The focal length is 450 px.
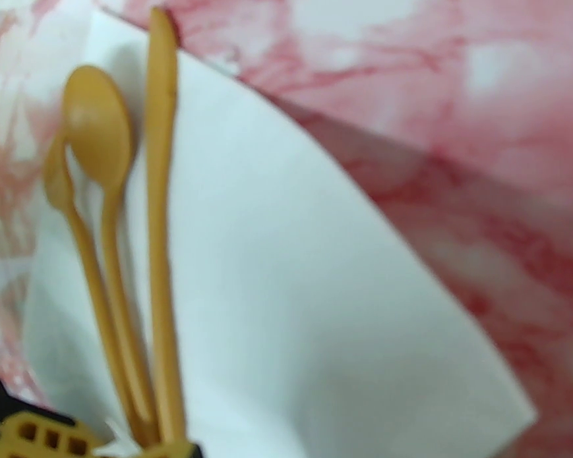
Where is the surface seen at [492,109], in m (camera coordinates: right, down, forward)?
(0.037, -0.022, 0.071)

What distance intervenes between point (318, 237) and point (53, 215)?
5.88 inches

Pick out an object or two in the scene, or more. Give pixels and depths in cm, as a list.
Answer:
- spoon (96, 122): 12.9 cm
- utensils (162, 209): 12.5 cm

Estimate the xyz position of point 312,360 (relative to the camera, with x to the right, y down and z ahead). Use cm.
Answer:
(0.6, 3.0, 9.8)

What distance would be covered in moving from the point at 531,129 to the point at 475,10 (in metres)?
0.03

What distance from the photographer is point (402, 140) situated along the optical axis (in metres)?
0.08

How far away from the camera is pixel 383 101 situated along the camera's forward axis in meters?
0.09

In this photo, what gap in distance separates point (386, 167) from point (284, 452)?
0.08m

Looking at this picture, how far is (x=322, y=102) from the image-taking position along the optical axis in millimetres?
94

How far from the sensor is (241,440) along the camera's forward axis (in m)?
0.12

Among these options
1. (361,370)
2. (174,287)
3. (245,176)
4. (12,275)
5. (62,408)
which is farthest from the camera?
(12,275)

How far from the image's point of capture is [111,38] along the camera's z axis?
14.9 centimetres

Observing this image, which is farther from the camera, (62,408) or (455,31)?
(62,408)

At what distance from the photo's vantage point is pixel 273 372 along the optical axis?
0.351 feet

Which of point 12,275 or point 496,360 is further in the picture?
point 12,275

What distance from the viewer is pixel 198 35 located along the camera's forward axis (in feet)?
0.39

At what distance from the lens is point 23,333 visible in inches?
9.43

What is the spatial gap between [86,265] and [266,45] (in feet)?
0.34
